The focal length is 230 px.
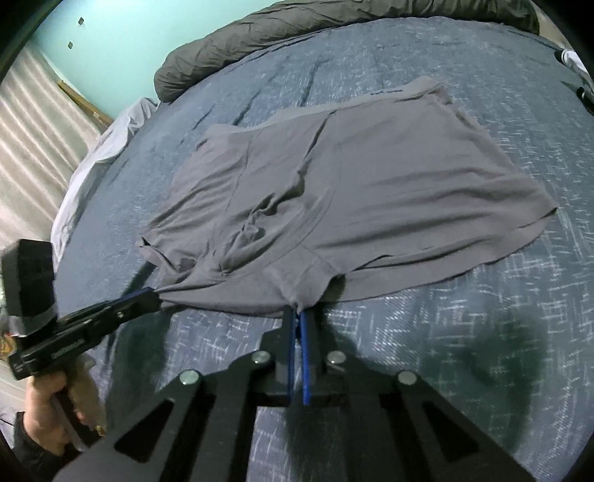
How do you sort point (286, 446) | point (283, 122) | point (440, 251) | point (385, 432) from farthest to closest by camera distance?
point (283, 122)
point (440, 251)
point (286, 446)
point (385, 432)

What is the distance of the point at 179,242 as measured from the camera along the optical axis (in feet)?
0.728

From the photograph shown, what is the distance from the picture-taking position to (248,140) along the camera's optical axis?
243 millimetres

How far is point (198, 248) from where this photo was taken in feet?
0.664

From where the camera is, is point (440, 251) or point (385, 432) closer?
point (385, 432)

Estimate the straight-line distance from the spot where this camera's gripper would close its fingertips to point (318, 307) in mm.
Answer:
13

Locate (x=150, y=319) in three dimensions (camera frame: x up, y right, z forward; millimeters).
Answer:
(-64, -147, 189)

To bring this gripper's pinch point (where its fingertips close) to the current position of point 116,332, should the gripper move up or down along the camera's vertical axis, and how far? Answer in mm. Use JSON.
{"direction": "down", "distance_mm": 62}

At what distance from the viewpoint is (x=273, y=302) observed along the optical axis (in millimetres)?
135

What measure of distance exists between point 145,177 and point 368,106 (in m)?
0.442

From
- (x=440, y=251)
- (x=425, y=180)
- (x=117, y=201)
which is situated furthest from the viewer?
(x=117, y=201)

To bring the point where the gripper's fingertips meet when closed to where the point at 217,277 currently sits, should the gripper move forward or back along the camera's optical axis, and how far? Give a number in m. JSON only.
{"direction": "forward", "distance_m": 0.034}

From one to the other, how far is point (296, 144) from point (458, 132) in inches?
6.03

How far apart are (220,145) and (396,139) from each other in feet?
0.704

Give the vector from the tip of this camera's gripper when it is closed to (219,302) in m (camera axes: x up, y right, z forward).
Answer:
(0.003, -0.056, 0.023)

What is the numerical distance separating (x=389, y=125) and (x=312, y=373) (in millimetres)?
203

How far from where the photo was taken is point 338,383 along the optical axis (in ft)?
0.219

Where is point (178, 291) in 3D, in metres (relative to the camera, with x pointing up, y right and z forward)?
(-0.031, -0.101, 0.174)

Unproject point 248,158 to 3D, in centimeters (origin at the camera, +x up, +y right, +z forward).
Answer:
(10.4, -5.2, 22.6)

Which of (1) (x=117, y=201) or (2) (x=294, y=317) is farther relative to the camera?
(1) (x=117, y=201)

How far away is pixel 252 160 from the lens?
0.222 metres

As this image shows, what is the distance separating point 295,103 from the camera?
25.9 centimetres

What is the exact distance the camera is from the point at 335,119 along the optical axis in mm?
204

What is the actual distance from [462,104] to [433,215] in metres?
0.162

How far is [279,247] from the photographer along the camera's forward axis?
0.520ft

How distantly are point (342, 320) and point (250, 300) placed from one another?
0.195ft

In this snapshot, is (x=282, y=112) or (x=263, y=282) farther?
(x=282, y=112)
